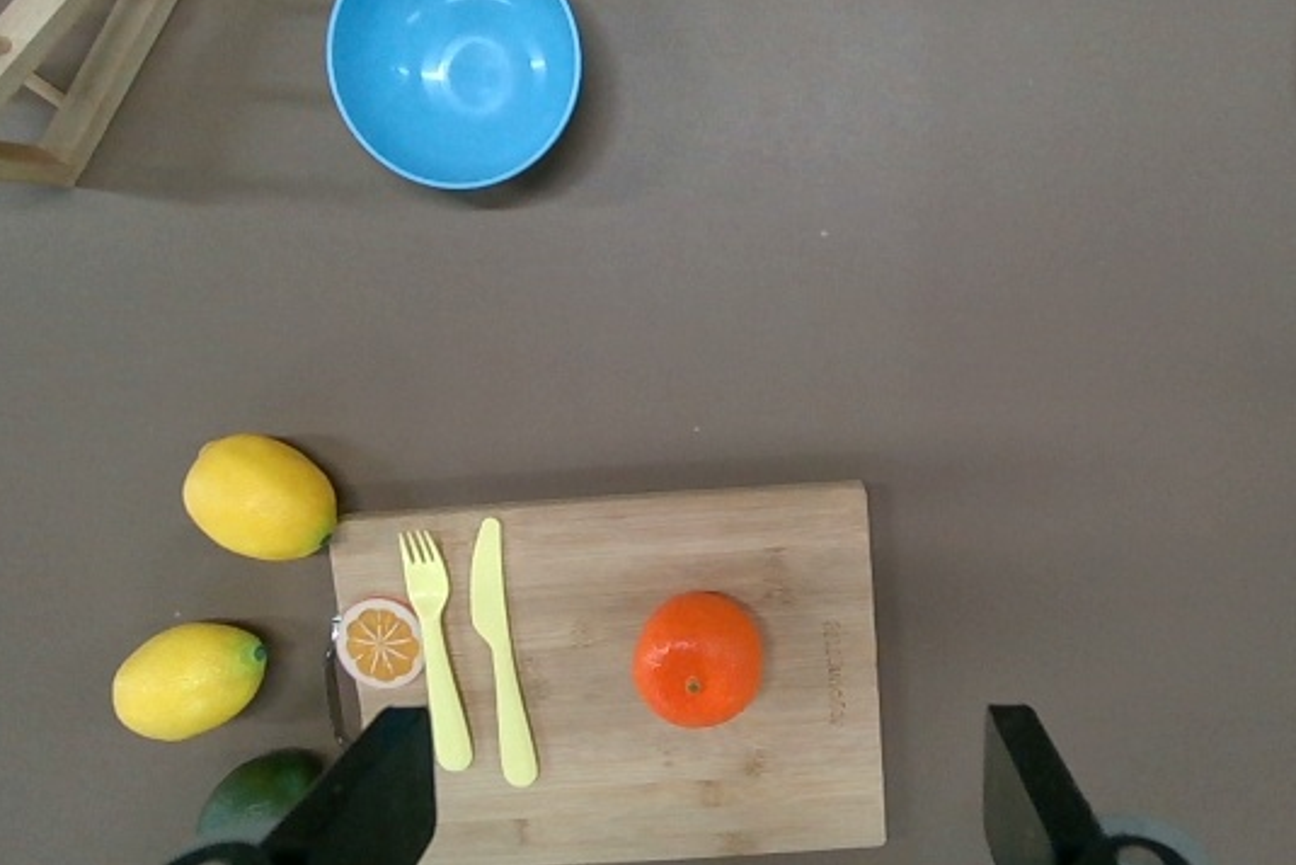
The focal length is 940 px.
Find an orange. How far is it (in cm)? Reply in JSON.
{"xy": [698, 662], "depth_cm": 51.7}
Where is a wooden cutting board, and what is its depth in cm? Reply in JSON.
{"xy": [713, 548], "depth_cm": 56.9}
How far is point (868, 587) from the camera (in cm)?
57.1
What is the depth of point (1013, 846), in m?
0.132
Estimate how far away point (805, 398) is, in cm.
57.0
